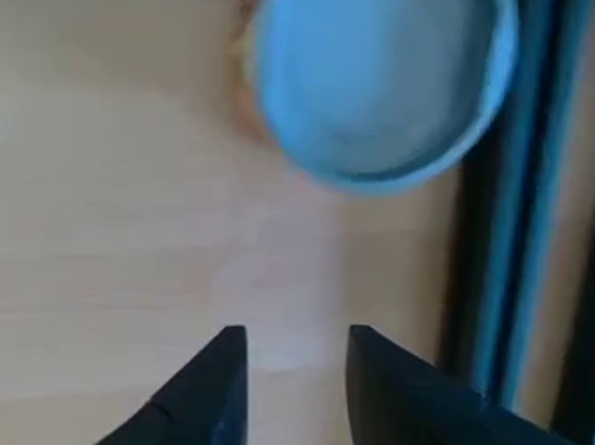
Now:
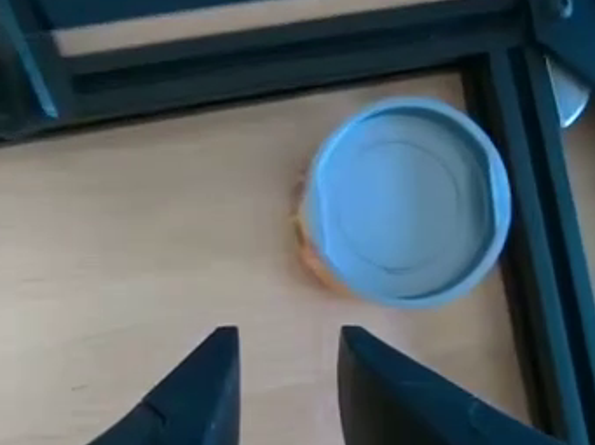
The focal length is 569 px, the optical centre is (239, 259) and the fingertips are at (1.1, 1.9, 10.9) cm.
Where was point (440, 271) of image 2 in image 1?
[400, 147]
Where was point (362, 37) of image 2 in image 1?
out of view
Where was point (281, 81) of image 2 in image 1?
out of view
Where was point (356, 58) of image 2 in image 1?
out of view
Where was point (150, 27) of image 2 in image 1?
out of view
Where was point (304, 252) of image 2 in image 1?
[241, 95]
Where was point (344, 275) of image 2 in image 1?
[286, 140]
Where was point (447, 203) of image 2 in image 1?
[431, 56]
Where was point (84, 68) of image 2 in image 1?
out of view
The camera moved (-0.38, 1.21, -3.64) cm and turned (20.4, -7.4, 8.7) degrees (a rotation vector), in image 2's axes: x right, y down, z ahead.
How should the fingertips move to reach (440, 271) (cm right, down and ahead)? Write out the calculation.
Same point in image 1: (400, 147)
Lens distortion: small
With the camera's turn undone = (400, 147) rotated by (-20.4, 7.4, -8.7) degrees = (476, 321)
Shift in y = 321 - 271 = 50 px
Pixels from centre = 321 - 259 = 62 px
Depth = (focal length × move down - pixels from centre × move ahead) / shift = (569 × 1.21 - 62 × (-3.64)) / 50 = (688.49 - (-225.68)) / 50 = 914.17 / 50 = 18.3 cm
Right of the camera = (x - centre x) × depth / focal length = (440 - 239) × 18.3 / 569 = 6.5 cm
Down from the camera = (y - centre y) × depth / focal length = (271 - 259) × 18.3 / 569 = 0.4 cm
From the fingertips = (right, down, depth) - fingertips = (6.5, 0.4, 18.3) - (1.1, 1.9, 10.9) = (5.4, -1.5, 7.4) cm
Between the fingers? no
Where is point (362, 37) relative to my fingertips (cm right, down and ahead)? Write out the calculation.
Same point in image 1: out of view, so can't triangulate
Estimated depth ≈ 19.2 cm
Right of the camera = (x - centre x) × depth / focal length = (362 - 239) × 19.2 / 569 = 4.2 cm
Down from the camera = (y - centre y) × depth / focal length = (37 - 259) × 19.2 / 569 = -7.5 cm
From the fingertips = (right, down, depth) - fingertips = (4.2, -7.5, 19.2) - (1.1, 1.9, 10.9) = (3.1, -9.4, 8.3) cm
Between the fingers? no
